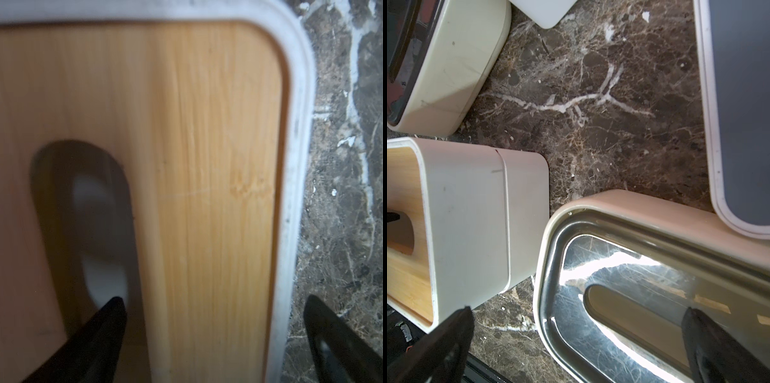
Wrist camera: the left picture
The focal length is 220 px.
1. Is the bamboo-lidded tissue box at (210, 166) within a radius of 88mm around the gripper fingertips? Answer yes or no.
Yes.
